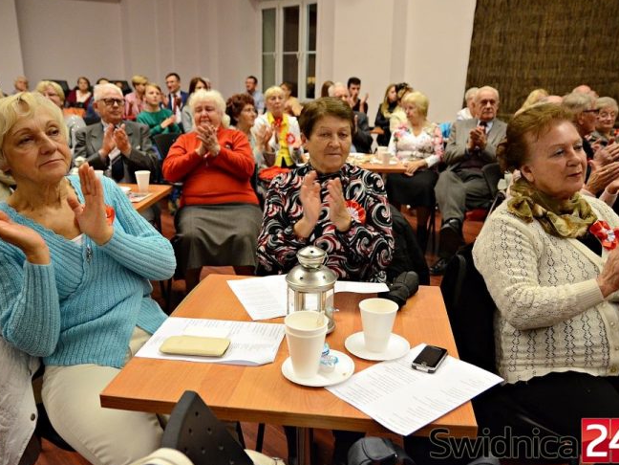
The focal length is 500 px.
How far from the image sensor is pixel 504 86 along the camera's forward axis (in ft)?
21.9

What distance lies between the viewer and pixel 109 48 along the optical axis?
11889 millimetres

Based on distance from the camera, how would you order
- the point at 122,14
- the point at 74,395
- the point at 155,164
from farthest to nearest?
the point at 122,14, the point at 155,164, the point at 74,395

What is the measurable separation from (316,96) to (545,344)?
7.94 meters

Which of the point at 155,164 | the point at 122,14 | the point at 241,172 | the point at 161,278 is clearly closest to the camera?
the point at 161,278

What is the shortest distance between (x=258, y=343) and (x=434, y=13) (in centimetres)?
704

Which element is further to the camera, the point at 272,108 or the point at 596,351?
the point at 272,108

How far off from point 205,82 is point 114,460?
6.99 meters

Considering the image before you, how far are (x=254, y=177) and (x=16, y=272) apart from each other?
230cm

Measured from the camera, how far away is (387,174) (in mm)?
4688

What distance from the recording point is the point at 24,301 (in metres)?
1.27

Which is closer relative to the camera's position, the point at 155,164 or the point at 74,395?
the point at 74,395

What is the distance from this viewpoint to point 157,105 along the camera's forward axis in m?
6.35

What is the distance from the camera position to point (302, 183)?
1.83m

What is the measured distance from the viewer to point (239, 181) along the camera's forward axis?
322 cm

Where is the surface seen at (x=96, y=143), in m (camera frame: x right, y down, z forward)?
(-1.61, -0.67, 3.79)

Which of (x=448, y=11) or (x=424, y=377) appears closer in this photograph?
(x=424, y=377)

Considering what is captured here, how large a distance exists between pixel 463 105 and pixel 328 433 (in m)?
6.08

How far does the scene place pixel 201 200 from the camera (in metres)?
3.16

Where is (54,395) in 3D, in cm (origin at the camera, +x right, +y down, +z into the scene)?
(-67, 43, 133)

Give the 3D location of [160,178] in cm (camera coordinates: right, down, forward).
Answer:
(-120, -44, 404)

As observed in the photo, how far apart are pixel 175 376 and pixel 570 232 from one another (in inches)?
49.3

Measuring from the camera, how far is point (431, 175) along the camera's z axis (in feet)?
14.5
